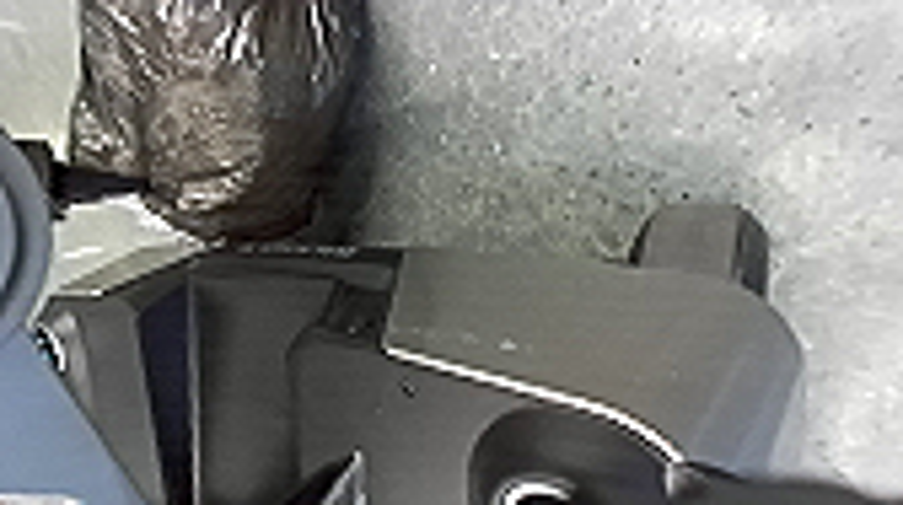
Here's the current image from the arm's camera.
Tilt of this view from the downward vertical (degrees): 37
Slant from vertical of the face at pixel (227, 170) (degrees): 54
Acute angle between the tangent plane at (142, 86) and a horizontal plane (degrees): 14
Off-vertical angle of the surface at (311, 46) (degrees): 13
